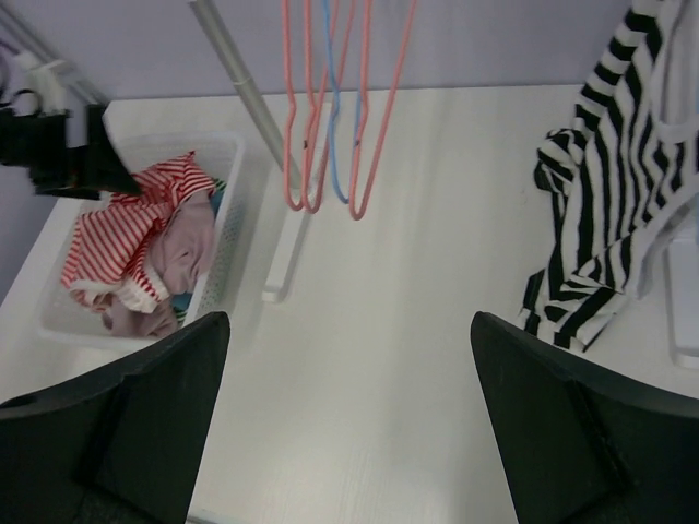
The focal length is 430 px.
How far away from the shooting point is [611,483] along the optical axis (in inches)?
2.78

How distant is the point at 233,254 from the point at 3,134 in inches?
12.66

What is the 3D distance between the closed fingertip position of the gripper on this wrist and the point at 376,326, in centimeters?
44.0

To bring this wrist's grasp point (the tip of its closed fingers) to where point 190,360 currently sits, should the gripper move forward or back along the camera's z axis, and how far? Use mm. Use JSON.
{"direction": "back", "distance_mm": 33}

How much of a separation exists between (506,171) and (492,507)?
0.447m

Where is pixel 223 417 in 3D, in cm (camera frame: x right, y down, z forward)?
(-17.8, 20.6, 58.1)

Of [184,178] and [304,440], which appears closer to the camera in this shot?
[304,440]

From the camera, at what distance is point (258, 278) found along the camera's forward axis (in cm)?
66.1

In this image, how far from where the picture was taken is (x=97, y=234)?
582 mm

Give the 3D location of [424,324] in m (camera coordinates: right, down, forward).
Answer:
(0.094, 0.077, 0.569)

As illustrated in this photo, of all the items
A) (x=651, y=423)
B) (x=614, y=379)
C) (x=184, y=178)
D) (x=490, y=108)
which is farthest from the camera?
(x=490, y=108)

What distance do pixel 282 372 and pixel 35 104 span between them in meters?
0.445

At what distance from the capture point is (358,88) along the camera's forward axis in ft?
2.546

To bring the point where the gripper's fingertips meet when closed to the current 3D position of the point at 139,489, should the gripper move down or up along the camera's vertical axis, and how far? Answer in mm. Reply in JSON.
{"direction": "down", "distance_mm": 27}

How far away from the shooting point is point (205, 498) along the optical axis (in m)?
0.542

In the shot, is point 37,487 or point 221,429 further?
point 221,429

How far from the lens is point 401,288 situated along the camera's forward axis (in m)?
0.598

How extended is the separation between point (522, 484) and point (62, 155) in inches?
22.80

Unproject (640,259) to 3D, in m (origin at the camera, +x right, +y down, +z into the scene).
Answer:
(0.230, -0.006, 0.339)

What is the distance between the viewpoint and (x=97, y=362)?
66.6cm

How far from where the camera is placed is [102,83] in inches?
35.41

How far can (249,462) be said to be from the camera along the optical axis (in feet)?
1.799

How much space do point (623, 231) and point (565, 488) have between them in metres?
0.416

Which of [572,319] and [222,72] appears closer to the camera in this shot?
[572,319]

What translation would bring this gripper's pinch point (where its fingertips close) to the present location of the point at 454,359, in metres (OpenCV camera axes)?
(0.130, 0.099, 0.392)

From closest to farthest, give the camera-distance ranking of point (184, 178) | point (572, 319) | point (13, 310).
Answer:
point (572, 319) → point (184, 178) → point (13, 310)

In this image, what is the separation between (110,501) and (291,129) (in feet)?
2.359
